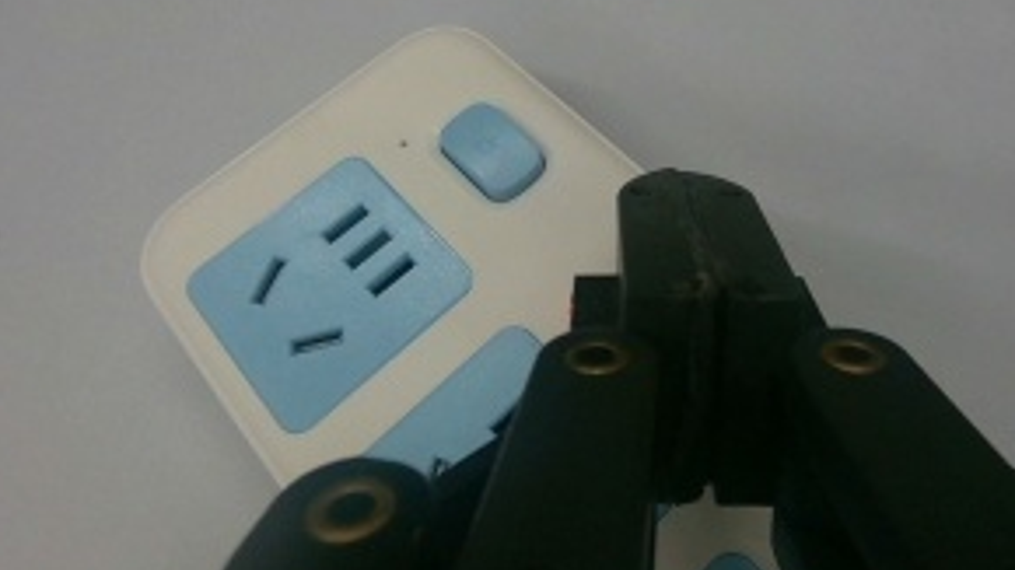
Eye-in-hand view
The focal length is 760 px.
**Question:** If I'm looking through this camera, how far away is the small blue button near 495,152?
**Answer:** 12.6 centimetres

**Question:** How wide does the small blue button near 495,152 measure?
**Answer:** 1.2 centimetres

